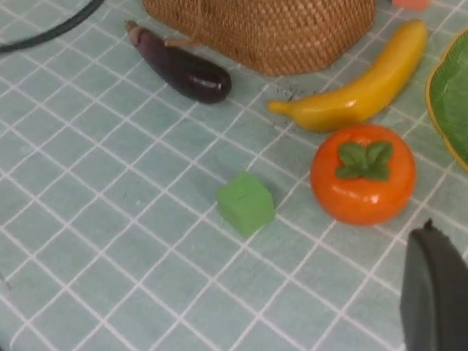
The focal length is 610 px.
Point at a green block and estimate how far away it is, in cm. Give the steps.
Pixel: (246, 203)
Edge pixels: (228, 181), (264, 225)
Apparent span = sqrt((264 - 228)^2 + (225 - 181)^2) = 57 px
Real span: about 4.8 cm
Depth = focal length * real span / apparent span = 610 * 4.8 / 57 = 51.4 cm
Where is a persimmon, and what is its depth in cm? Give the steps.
Pixel: (361, 176)
Edge pixels: (310, 175), (415, 175)
Apparent span = 415 - 310 = 105 px
Real span: about 8.2 cm
Depth = focal length * real span / apparent span = 610 * 8.2 / 105 = 47.6 cm
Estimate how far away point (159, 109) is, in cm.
63.3
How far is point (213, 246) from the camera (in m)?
0.518
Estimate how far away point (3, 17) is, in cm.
78.9
